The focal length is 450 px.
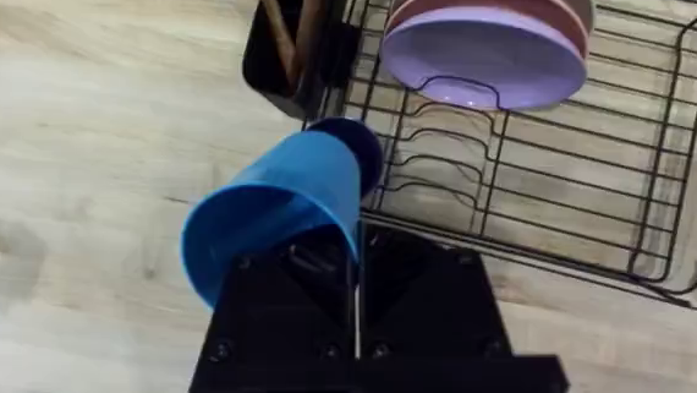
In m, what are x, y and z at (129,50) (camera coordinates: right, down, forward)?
(-0.250, -0.166, 0.509)

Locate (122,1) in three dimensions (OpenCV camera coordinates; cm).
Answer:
(-26.0, -22.4, 51.4)

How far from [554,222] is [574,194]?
37 mm

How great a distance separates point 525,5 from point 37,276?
552 mm

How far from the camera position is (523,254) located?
478 mm

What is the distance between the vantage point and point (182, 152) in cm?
50.0

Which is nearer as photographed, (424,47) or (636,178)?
(424,47)

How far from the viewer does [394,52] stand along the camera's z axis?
0.424 meters

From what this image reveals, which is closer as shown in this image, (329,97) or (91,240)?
(329,97)

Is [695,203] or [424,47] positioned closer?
[424,47]

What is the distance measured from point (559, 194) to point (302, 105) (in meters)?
0.291

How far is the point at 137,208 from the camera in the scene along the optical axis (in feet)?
1.632

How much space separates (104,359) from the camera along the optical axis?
0.488m

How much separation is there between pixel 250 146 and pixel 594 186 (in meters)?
0.376

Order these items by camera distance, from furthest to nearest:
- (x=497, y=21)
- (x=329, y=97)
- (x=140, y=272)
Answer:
(x=140, y=272) → (x=329, y=97) → (x=497, y=21)

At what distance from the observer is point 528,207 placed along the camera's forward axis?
48.1 centimetres

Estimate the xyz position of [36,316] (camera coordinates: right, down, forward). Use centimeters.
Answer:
(-34.4, 13.2, 49.4)

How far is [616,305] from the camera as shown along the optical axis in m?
0.472

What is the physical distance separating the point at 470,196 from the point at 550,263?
4.37 inches

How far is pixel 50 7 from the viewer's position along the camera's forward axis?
51.6 cm

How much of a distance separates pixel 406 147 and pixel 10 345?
0.486 meters

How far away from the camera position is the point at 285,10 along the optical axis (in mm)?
421

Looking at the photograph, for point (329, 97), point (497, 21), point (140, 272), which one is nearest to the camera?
point (497, 21)
